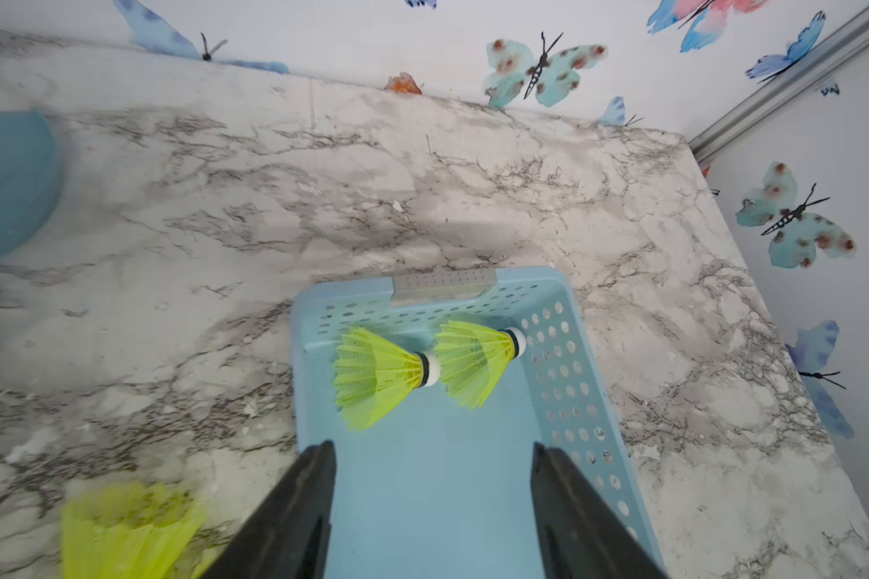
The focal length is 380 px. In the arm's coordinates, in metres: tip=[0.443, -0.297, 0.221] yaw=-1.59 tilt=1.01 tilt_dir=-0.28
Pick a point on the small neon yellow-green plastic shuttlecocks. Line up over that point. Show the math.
Small neon yellow-green plastic shuttlecocks: at (382, 376)
Spot straight below the gripper: (318, 461)
Gap right in the image ≈ 0.027 m
Gap up in the image ≈ 0.047 m
Image right, in the arm's axes = (cos(yaw), sin(yaw)) = (cos(-1.59), sin(-1.59)) = (-0.019, -1.000)
Image up, in the arm's axes = (-sin(yaw), cos(yaw)) = (1.000, -0.019)
Move = gap right × image right + gap up × image up = 0.027 × (-0.019, -1.000) + 0.047 × (1.000, -0.019) = (0.046, -0.028) m
Goal = tip + move = (0.443, -0.297) + (0.046, -0.028) = (0.489, -0.325) m
Distance to move = √(0.046² + (-0.028)²) = 0.054 m
Lined up already (within 0.02 m)? 0.054 ≥ 0.02, so no
